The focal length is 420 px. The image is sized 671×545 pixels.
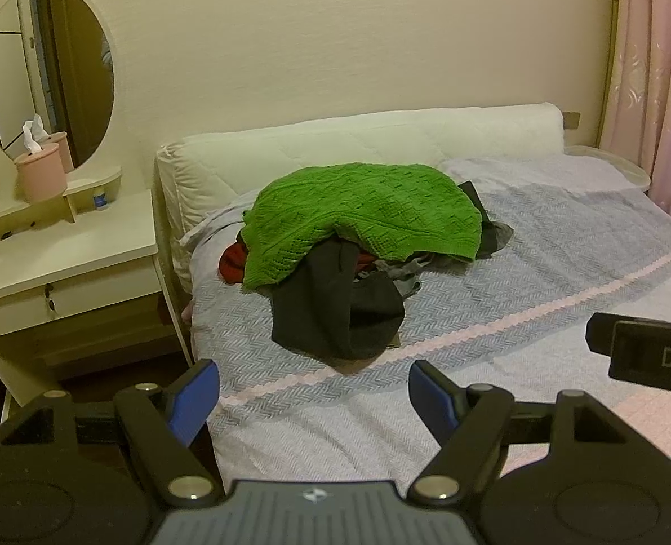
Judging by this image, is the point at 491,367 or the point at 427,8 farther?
the point at 427,8

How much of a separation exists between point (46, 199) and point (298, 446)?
2.338 feet

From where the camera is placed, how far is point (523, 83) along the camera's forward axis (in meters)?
1.26

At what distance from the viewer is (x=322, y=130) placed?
39.93 inches

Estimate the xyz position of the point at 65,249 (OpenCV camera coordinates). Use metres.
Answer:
(-0.567, -0.047, 0.764)

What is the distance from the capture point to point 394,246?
2.453 feet

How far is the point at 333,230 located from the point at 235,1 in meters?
0.58

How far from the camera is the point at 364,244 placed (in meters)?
0.72

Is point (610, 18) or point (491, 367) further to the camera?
point (610, 18)

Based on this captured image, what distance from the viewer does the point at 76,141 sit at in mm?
821

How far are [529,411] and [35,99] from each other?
1.06 meters

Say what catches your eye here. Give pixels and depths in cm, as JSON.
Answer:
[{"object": "bed", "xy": [603, 256], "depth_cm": 96.2}, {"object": "green knitted sweater", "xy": [361, 216], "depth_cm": 73.0}, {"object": "dark grey garment", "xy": [338, 312], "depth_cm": 65.9}]

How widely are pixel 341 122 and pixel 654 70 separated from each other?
1.29 m

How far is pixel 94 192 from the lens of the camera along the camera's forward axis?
2.736 ft

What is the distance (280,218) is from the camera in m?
0.74

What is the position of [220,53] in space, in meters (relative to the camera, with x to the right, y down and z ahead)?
(-0.258, -0.497, 0.850)

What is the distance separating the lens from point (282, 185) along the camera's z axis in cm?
77.6

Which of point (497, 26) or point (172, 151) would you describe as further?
point (497, 26)
